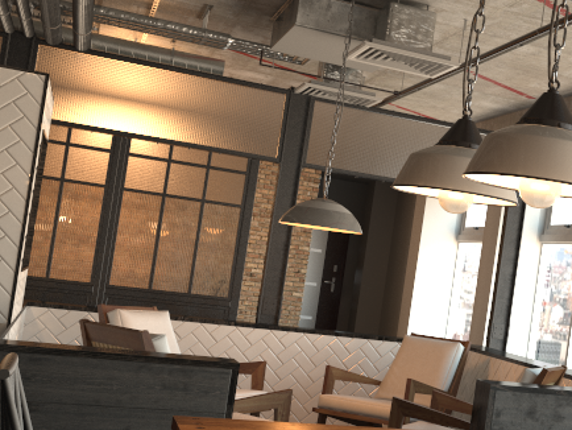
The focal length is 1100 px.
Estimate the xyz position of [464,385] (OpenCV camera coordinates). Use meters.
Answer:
(1.35, 1.37, 8.98)

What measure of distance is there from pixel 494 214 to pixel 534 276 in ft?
2.40

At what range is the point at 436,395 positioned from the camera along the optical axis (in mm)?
6955

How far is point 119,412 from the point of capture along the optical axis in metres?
5.37

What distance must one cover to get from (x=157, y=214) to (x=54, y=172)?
0.83 m

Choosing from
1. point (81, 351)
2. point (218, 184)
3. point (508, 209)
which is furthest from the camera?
point (218, 184)

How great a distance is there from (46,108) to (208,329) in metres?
2.54

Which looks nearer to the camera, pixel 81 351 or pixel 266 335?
pixel 81 351

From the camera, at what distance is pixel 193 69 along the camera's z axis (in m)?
10.4

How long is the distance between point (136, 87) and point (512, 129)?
288 inches

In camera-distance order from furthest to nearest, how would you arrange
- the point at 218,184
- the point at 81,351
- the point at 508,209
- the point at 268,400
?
the point at 218,184, the point at 508,209, the point at 268,400, the point at 81,351

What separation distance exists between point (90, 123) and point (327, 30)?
2.48m

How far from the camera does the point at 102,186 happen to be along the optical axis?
10573mm

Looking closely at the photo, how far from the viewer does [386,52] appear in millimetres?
7289

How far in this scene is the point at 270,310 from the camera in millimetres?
9702

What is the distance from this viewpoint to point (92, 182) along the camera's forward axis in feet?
34.7

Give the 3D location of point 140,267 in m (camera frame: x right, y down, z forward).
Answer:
(-1.16, 0.46, 10.62)

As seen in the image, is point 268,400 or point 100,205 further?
point 100,205

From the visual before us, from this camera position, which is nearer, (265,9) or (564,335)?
(265,9)

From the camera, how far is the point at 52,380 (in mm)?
5332

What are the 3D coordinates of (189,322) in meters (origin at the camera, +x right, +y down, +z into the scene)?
(-0.65, 0.79, 8.85)

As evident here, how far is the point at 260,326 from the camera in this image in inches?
351

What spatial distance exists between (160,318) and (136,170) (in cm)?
278
